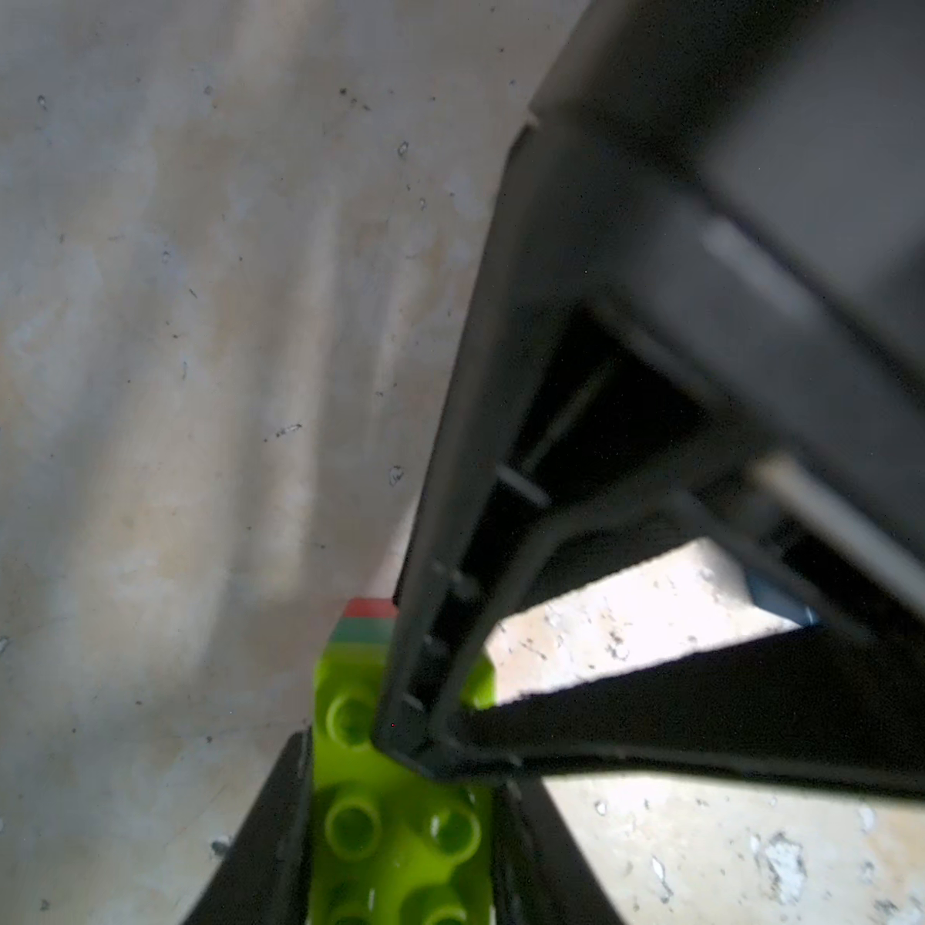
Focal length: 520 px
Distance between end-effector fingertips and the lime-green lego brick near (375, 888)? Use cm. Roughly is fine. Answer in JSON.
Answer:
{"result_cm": 2}
